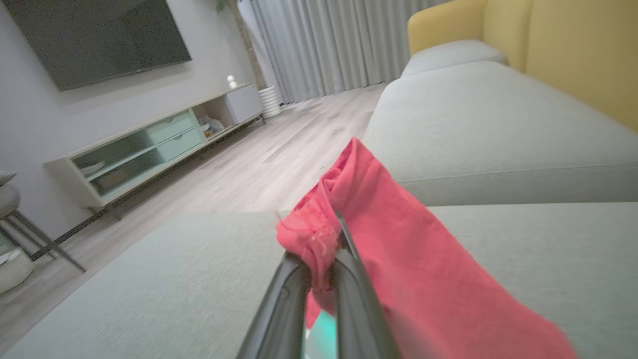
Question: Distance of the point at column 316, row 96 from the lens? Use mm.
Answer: Close to 3746 mm.

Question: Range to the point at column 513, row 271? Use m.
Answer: 0.217 m or so.

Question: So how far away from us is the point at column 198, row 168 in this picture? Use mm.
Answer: The camera is 2199 mm from the point at column 198, row 168.

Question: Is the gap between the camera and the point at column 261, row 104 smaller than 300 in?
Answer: yep

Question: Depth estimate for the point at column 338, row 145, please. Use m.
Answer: I'd estimate 1.717 m.

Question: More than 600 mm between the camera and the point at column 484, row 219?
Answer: nope

